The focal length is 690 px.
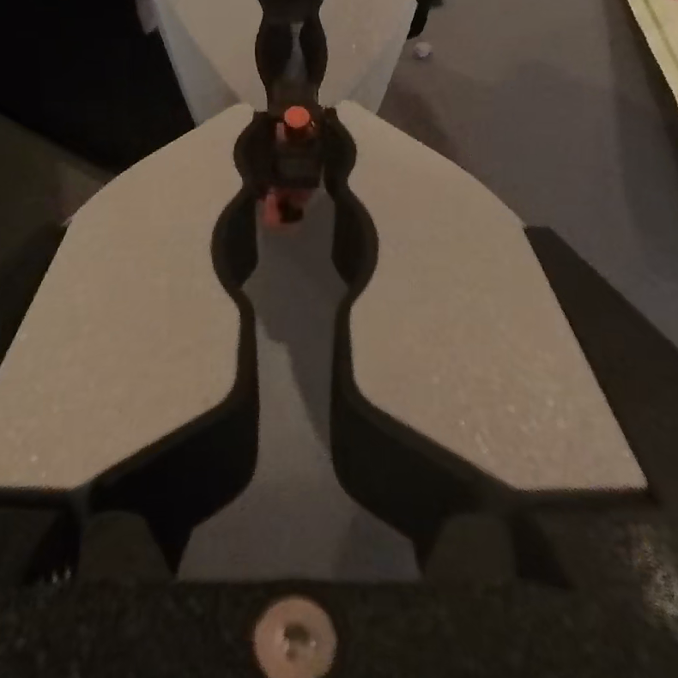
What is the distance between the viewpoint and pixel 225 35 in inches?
5.69

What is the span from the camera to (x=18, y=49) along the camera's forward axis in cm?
31.9

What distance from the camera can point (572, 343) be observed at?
3.24 inches

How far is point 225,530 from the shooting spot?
26.3 centimetres

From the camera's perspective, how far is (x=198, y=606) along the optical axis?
58 mm

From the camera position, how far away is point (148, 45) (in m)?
0.314

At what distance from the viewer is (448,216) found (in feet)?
0.319

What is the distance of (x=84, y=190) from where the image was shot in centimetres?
31.0
